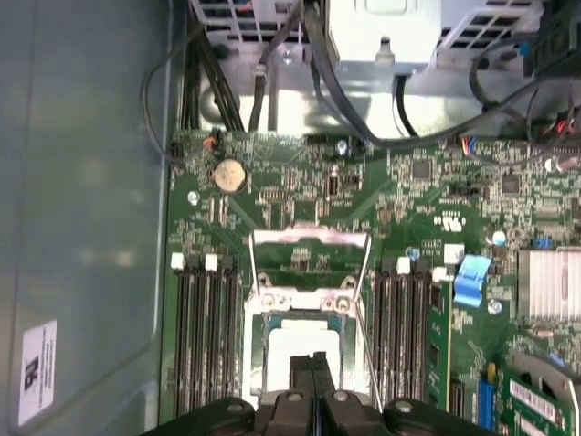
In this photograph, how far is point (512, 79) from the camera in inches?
9.90

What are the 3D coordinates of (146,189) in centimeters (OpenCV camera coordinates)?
(-8.3, -1.6, 20.8)

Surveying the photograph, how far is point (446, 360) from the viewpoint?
0.197 m

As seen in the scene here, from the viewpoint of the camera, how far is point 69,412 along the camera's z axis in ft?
0.455

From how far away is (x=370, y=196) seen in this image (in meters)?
0.233

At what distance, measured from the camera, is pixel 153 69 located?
0.663 ft

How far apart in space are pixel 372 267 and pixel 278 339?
74 mm

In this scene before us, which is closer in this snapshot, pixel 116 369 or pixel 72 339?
pixel 72 339

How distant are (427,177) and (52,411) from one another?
22.5 centimetres

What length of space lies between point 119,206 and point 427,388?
0.672ft

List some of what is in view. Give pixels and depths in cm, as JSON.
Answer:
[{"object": "thin silver frame-shaped cpu cover", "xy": [311, 239], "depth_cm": 23.1}]

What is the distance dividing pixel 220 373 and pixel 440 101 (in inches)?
9.14

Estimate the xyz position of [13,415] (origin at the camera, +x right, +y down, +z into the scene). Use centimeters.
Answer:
(-8.6, 6.1, 11.0)

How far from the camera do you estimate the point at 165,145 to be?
230 mm

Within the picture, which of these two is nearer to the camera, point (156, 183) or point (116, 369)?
point (116, 369)

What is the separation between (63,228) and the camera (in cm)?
13.4

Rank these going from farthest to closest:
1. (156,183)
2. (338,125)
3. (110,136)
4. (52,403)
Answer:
(338,125) → (156,183) → (110,136) → (52,403)

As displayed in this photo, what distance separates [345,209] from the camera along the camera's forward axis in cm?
23.3
